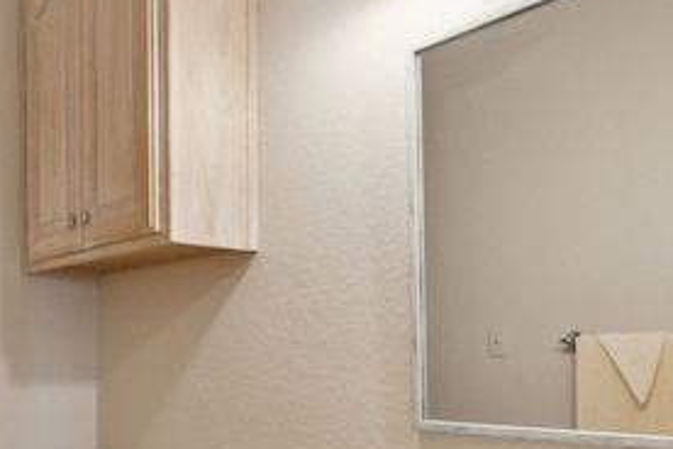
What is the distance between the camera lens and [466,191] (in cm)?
154

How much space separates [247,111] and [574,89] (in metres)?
0.73

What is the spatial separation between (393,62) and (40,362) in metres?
1.32

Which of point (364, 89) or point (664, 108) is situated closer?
point (664, 108)

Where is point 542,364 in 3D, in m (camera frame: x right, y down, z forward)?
(0.34, 0.25, 1.40)

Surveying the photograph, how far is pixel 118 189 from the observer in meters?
1.79

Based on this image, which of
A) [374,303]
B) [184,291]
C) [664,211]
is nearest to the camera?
[664,211]

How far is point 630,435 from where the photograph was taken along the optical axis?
1.27 metres

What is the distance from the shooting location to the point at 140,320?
7.05 feet

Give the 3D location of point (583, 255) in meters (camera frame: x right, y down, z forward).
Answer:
(0.39, 0.06, 1.40)

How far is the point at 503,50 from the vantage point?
1.52 meters

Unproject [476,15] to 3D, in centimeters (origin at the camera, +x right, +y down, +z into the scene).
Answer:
(23, -36, 155)

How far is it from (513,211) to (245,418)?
0.78 metres

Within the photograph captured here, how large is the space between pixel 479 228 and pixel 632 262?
27 centimetres

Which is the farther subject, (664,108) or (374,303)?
(374,303)

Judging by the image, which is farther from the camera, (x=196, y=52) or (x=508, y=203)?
(x=196, y=52)

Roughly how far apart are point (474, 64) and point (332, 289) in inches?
20.0

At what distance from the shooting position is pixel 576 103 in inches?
56.6

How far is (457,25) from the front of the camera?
157 cm

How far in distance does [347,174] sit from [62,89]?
85cm

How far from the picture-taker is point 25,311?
7.09 ft

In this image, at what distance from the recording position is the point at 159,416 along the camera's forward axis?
2057mm

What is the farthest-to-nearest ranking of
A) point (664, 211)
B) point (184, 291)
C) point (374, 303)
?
point (184, 291), point (374, 303), point (664, 211)
